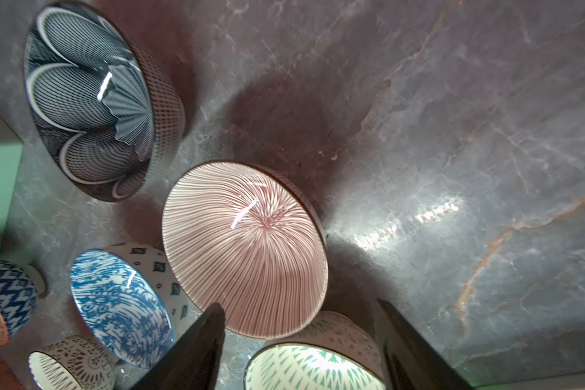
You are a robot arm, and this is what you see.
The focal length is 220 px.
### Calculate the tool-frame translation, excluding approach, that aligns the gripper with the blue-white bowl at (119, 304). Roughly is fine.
left 0.19 m, down 0.12 m

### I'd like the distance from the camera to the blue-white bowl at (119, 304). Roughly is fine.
0.23 m

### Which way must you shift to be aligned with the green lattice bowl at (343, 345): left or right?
right

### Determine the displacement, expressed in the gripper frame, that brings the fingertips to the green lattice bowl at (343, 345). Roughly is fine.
right 0.03 m, down 0.06 m, forward 0.02 m

